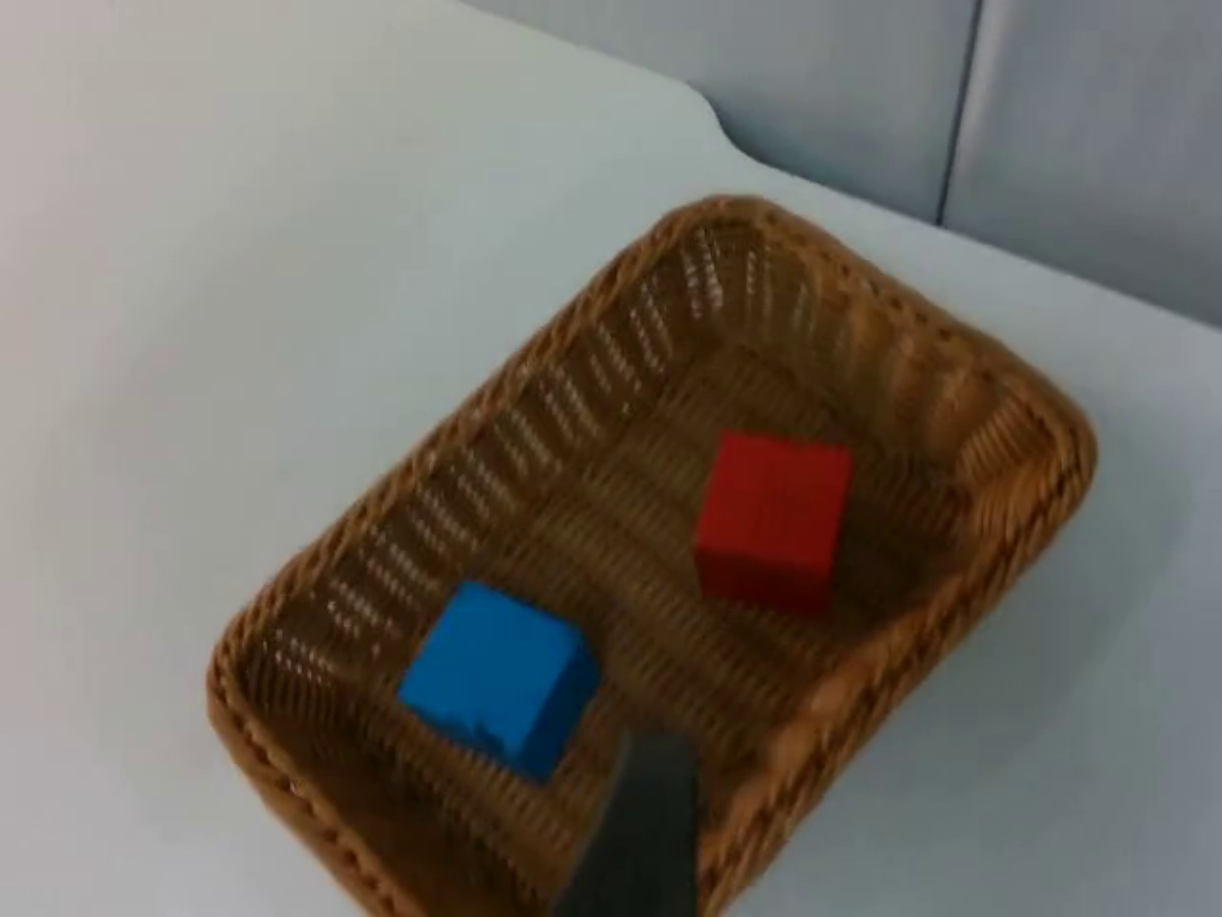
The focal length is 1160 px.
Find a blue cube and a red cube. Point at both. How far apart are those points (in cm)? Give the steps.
Blue cube: at (503, 677), depth ≈ 40.0 cm
Red cube: at (778, 491), depth ≈ 41.5 cm
Difference in the image plane ≈ 11.6 cm
Depth difference = 41.5 - 40.0 = 1.5 cm
Total distance = √(difference in the image plane² + depth difference²) = √(11.6² + 1.5²) = 11.7 cm
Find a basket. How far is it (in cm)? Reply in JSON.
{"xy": [554, 491], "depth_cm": 48.2}
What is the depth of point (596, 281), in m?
0.462
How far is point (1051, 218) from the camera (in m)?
0.525
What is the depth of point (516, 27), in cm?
61.5
